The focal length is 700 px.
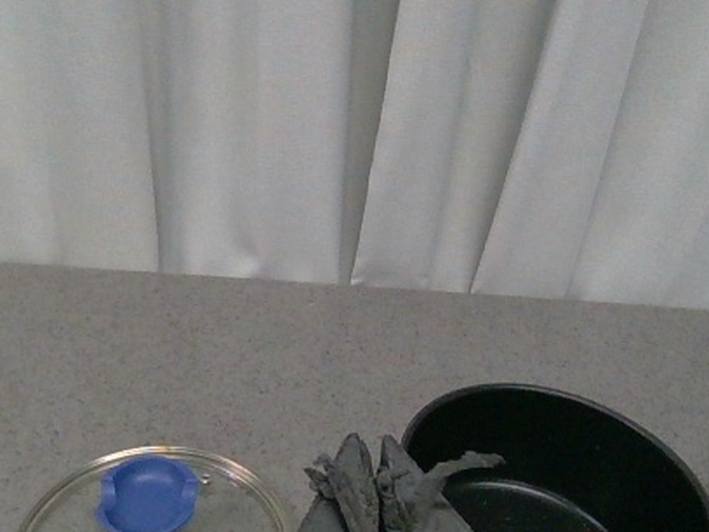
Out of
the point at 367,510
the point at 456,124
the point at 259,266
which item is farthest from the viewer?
the point at 259,266

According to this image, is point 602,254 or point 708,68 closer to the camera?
point 708,68

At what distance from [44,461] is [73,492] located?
0.134 feet

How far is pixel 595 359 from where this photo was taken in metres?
0.646

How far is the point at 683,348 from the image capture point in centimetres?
68.1

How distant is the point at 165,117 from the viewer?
2.089 ft

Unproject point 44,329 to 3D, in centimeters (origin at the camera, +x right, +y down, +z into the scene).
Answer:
(-27.5, 5.6, 59.2)

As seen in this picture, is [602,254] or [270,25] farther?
[602,254]

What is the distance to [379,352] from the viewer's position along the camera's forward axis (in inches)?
24.32

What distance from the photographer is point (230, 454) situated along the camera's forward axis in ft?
1.584

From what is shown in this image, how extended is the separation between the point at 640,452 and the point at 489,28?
374mm

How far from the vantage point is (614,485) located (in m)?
0.432

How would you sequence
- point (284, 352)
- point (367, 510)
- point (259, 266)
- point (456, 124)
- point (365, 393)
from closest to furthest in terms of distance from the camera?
point (367, 510) → point (365, 393) → point (284, 352) → point (456, 124) → point (259, 266)

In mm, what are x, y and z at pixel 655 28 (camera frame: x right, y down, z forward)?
(251, -197, 624)

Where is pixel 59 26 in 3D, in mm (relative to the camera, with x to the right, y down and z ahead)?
(-249, -202, 586)

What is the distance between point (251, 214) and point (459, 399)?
1.070 ft

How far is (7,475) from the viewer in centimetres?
44.1

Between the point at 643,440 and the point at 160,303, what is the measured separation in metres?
0.432

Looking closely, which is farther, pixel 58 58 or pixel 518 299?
pixel 518 299

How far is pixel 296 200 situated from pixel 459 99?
0.565 ft

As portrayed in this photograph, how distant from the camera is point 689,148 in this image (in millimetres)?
666

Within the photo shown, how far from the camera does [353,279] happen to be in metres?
0.713

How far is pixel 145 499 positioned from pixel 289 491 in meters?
0.112
